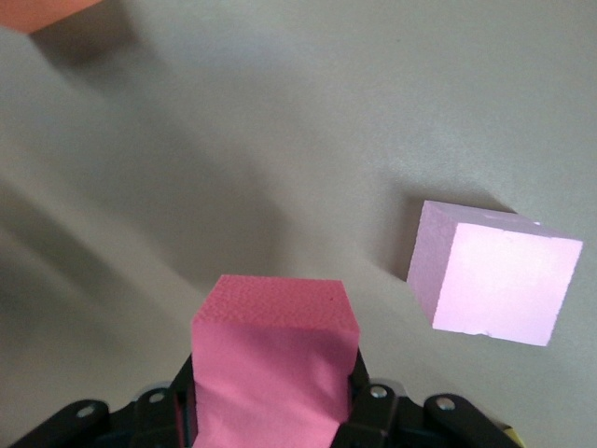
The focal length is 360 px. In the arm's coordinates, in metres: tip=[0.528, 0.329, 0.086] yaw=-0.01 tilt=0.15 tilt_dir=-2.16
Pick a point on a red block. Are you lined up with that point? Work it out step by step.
Red block: at (274, 359)
Where the gripper would land: (276, 356)
Error right in the picture ≈ 0.005 m
Error up in the picture ≈ 0.022 m
Picture right, in the arm's axes = (cos(yaw), sin(yaw)) = (cos(-0.01), sin(-0.01)) = (1.000, -0.010)
Picture up, in the arm's axes = (-sin(yaw), cos(yaw)) = (0.010, 1.000)
Move = error right × picture right + error up × picture up = 0.005 × (1.000, -0.010) + 0.022 × (0.010, 1.000) = (0.005, 0.022) m
New position = tip + move = (0.528, 0.329) + (0.005, 0.022) = (0.533, 0.351) m
Length of the move = √(0.005² + 0.022²) = 0.023 m
Lined up (within 0.02 m)? 0.023 ≥ 0.02, so no
